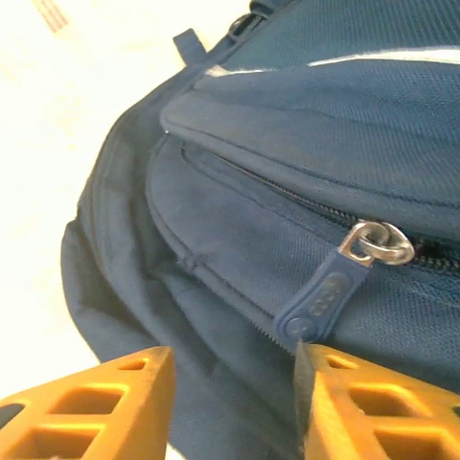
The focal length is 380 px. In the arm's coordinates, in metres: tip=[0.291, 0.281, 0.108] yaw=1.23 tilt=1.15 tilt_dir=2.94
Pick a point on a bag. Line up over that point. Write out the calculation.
Bag: at (374, 126)
Going straight down, the gripper lands at: (268, 396)
Error right in the image ≈ 0.044 m
Error up in the image ≈ 0.055 m
Image right, in the arm's axes = (cos(yaw), sin(yaw)) = (cos(1.23), sin(1.23)) = (0.334, 0.942)
Image up, in the arm's axes = (-sin(yaw), cos(yaw)) = (-0.942, 0.334)
Move = error right × image right + error up × image up = 0.044 × (0.334, 0.942) + 0.055 × (-0.942, 0.334) = (-0.037, 0.060) m
Target = tip + move = (0.291, 0.281) + (-0.037, 0.060) = (0.254, 0.341) m
Distance to move = √((-0.037)² + 0.060²) = 0.070 m
Lined up to begin with (within 0.02 m)? 0.070 ≥ 0.02, so no
